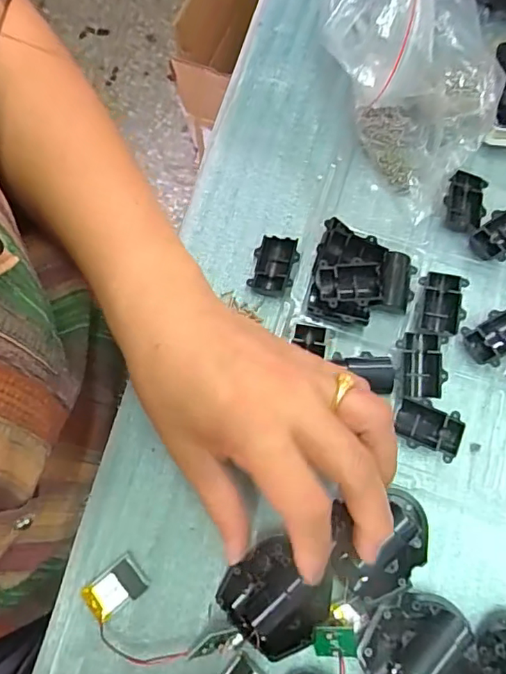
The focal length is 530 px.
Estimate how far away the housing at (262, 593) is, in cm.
27.7
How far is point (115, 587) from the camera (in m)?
0.285
